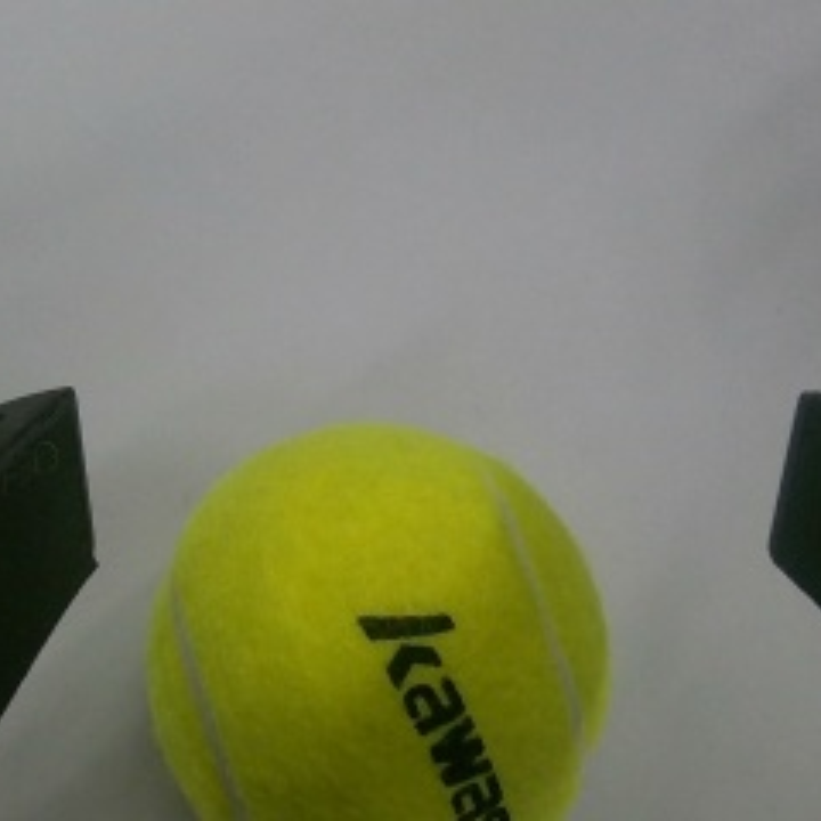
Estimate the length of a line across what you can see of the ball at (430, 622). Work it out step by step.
Physical span ≈ 6.0 cm
Edges: (152, 622), (603, 622)
Span in pixels = 603 - 152 = 451 px
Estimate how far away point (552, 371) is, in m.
0.181
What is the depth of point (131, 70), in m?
0.194
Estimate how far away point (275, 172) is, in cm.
18.9
